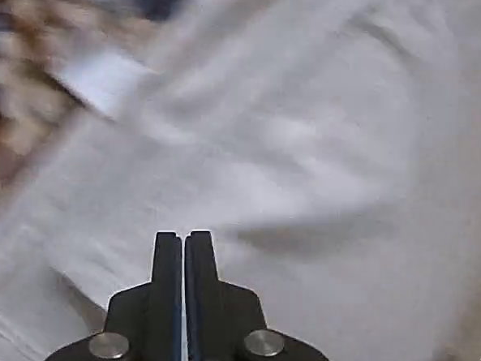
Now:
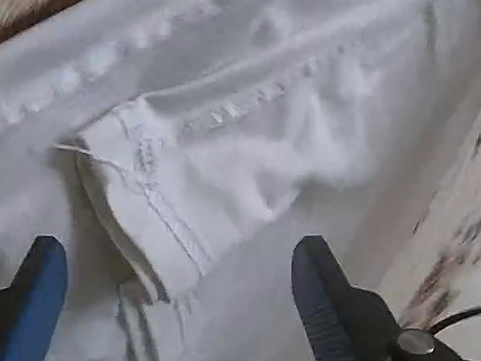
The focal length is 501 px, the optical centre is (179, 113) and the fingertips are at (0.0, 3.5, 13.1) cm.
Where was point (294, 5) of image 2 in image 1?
[174, 114]
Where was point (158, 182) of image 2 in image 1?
[121, 270]
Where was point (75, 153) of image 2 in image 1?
[54, 271]
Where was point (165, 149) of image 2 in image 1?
[114, 248]
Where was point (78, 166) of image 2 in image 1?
[61, 277]
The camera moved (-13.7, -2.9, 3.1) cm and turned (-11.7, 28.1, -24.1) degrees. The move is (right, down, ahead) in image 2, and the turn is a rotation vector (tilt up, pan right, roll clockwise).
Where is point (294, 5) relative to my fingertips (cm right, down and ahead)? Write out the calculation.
Same point in image 1: (174, 114)
Lens distortion: small
With the camera's turn undone = (174, 114) rotated by (11.7, -28.1, 24.1) degrees = (-67, -56)
Disparity in x = -67 - 294 = -361 px
Pixels from centre = -67 - 179 = -246 px
Depth = (focal length * move right - pixels from centre * move ahead) / disparity = (501 * (-13.7) - (-246) * 3.1) / (-361) = (-6863.7 - (-762.6)) / (-361) = -6101.1 / (-361) = 16.9 cm
Right of the camera ~ 4.0 cm
Down from the camera ~ -3.8 cm
Offset = (right, down, depth) - fingertips = (4.0, -3.8, 16.9) - (0.0, 3.5, 13.1) = (4.0, -7.3, 3.8) cm
Would closing now pinch that exact spot? no
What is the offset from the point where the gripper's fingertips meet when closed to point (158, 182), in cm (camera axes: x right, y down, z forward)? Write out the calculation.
Same point in image 1: (121, 270)
Lens distortion: small
With the camera's turn undone = (121, 270) rotated by (11.7, -28.1, 24.1) degrees = (-206, 85)
Disparity in x = -206 - 158 = -364 px
Pixels from centre = -206 - 179 = -385 px
Depth = (focal length * move right - pixels from centre * move ahead) / disparity = (501 * (-13.7) - (-385) * 3.1) / (-364) = (-6863.7 - (-1193.5)) / (-364) = -5670.2 / (-364) = 15.6 cm
Right of the camera = (x - centre x) * depth / focal length = (158 - 179) * 15.6 / 501 = -0.7 cm
Down from the camera = (y - centre y) * depth / focal length = (182 - 113) * 15.6 / 501 = 2.1 cm
Offset = (right, down, depth) - fingertips = (-0.7, 2.1, 15.6) - (0.0, 3.5, 13.1) = (-0.7, -1.4, 2.5) cm
Would closing now pinch that exact spot? no
